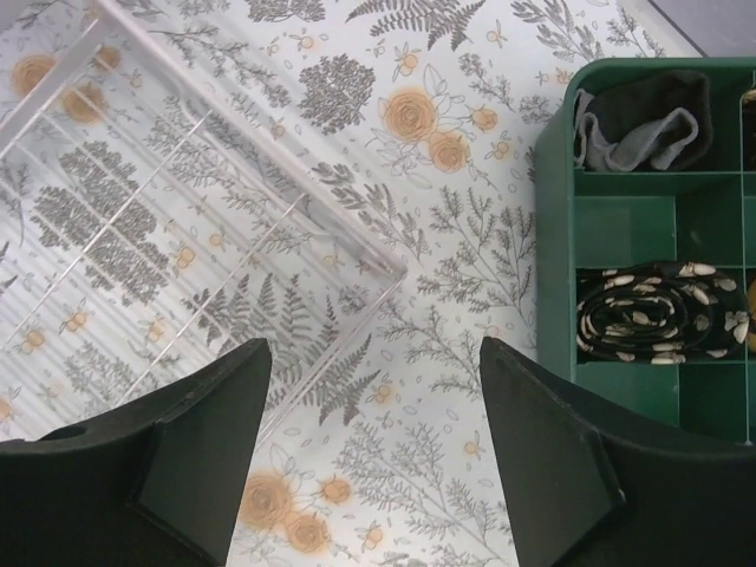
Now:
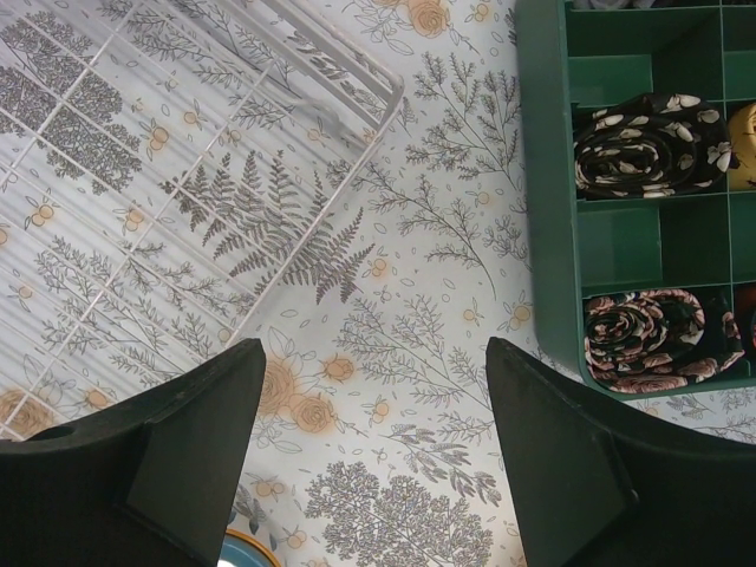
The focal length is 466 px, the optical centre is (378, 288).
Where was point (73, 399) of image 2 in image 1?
hidden
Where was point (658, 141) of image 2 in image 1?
[674, 296]
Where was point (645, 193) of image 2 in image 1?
[654, 357]
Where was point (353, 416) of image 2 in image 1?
[346, 539]
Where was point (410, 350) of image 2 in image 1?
[408, 478]
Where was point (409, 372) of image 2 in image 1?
[405, 500]
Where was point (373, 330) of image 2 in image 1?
[373, 455]
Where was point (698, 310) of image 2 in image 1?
hidden
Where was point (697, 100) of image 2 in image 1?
[712, 270]
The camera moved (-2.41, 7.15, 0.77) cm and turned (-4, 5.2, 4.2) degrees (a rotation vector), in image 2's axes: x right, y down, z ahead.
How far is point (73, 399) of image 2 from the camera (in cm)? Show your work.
In image 1: hidden, so can't triangulate
Depth ~ 33.0 cm
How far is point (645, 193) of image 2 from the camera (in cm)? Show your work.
In image 1: (654, 357)
Lens distortion: small
Without the rotation = (654, 357) rotated by (4, -5.2, -4.2) degrees = (601, 304)
Disparity in y = 304 - 193 = 111 px
Pixels from centre = 304 - 288 = 16 px
Depth = (focal length * move down - pixels from centre * move ahead) / disparity = (466 * 7.15 - 16 * 0.77) / 111 = (3331.9 - 12.32) / 111 = 3319.58 / 111 = 29.9 cm
